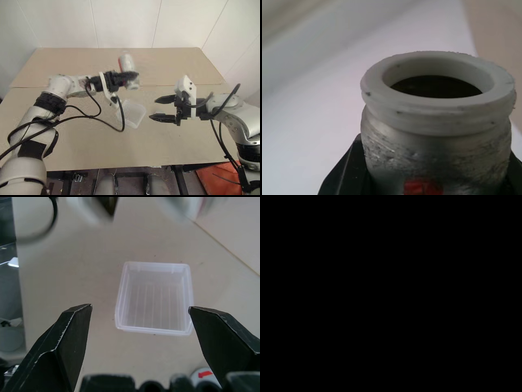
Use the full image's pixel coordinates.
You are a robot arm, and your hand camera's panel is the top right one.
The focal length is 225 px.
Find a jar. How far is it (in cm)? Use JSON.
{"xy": [437, 154], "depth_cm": 5.6}
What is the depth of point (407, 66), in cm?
6.9
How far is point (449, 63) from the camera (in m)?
0.068
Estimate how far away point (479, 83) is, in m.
0.067
